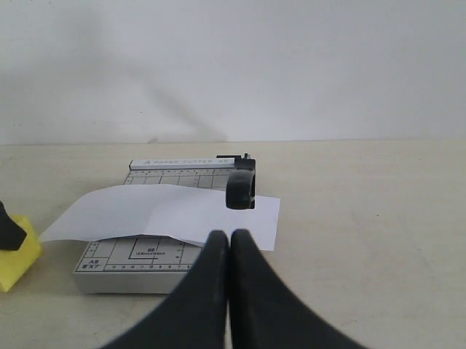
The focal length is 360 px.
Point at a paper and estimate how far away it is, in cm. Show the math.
Pixel: (183, 214)
Endpoints: (66, 211), (277, 220)
Size in pixels = sqrt((277 - 66)^2 + (220 - 211)^2) = 211 px
True size ≈ 27.9 cm
Distance from the camera = focal length * true size / size in pixels = 360 * 27.9 / 211 = 47.6 cm
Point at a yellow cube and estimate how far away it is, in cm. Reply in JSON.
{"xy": [15, 262], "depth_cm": 41.3}
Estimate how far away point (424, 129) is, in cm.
66.4
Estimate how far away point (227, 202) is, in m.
0.25
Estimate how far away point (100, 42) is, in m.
0.63
